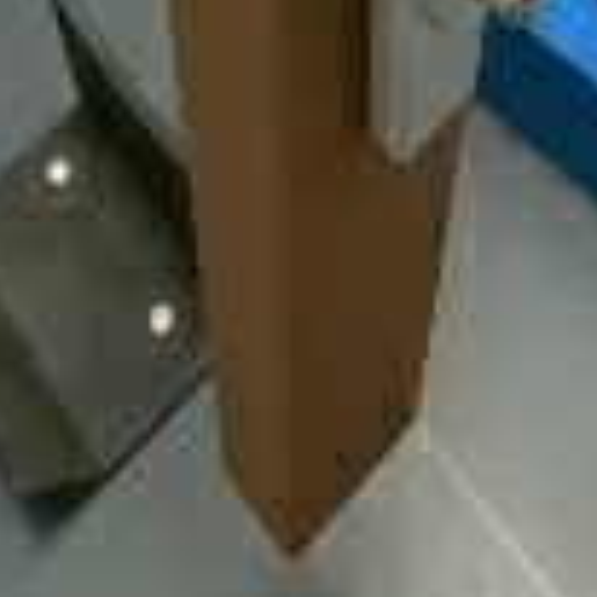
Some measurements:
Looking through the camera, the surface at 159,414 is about 0.359 metres away.
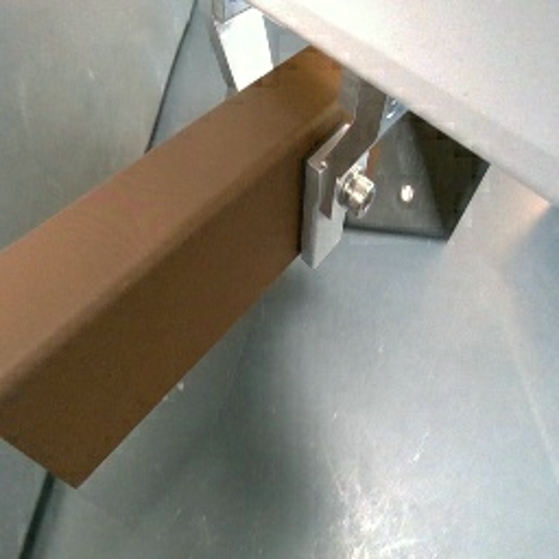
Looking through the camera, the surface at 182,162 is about 0.098 metres away.
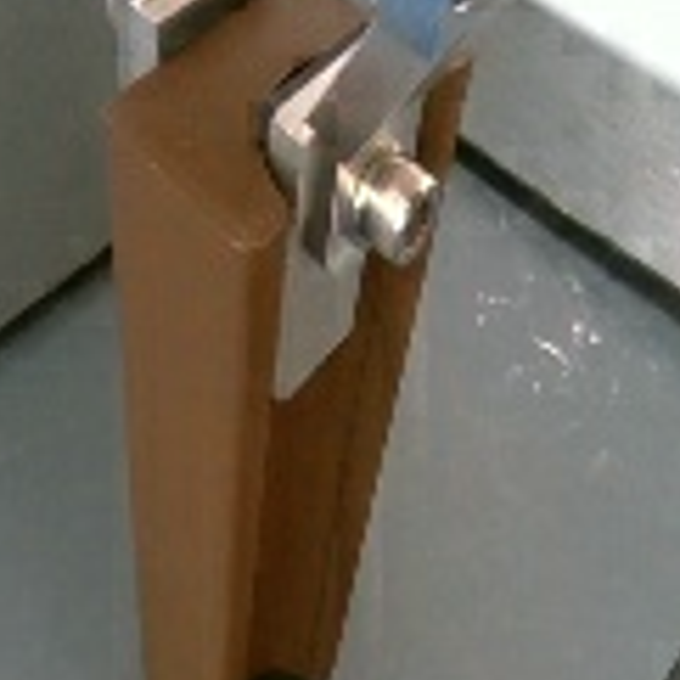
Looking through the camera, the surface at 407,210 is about 0.116 metres away.
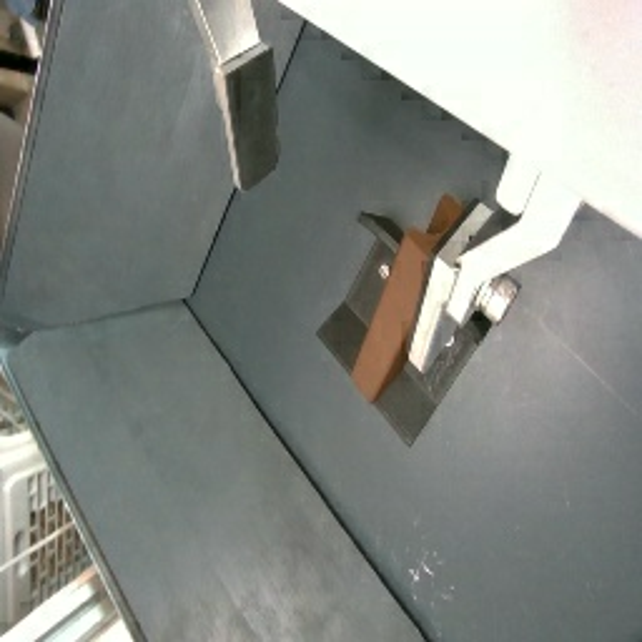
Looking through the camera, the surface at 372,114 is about 0.377 metres away.
